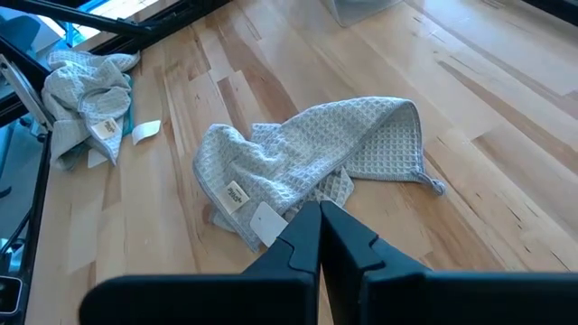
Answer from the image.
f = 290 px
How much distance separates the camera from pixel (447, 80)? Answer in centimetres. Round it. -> 34
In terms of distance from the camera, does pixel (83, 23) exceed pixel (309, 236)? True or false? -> true
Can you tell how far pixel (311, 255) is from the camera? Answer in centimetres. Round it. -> 7
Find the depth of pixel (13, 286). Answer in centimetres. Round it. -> 35
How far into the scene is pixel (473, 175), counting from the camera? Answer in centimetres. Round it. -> 28
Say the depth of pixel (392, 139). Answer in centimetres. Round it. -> 31
